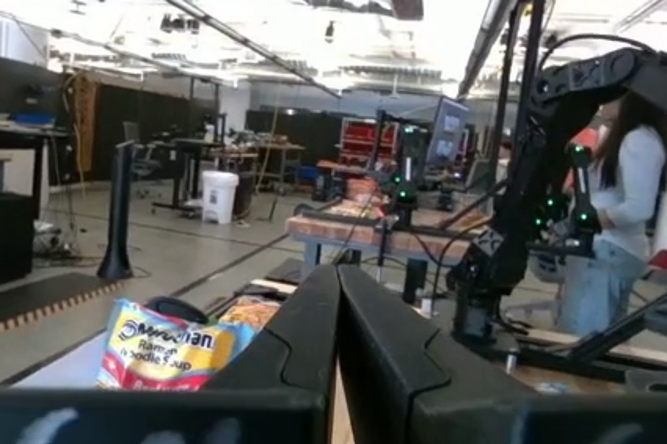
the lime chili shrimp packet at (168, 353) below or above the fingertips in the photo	below
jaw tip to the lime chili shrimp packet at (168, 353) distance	38 centimeters
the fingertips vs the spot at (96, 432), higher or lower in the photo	higher
